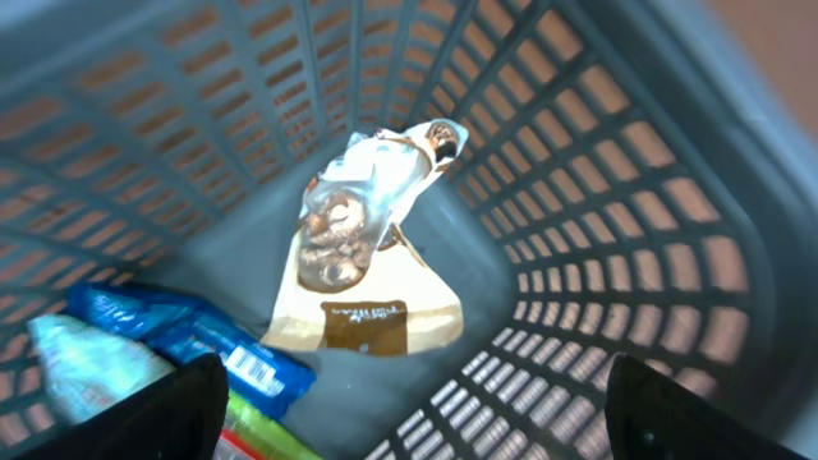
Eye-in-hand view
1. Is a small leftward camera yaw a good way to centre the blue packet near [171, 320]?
yes
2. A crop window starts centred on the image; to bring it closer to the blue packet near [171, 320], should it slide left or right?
left
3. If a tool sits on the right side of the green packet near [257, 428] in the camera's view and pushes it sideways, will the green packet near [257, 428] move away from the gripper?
yes
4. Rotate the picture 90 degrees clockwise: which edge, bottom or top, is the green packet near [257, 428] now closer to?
top
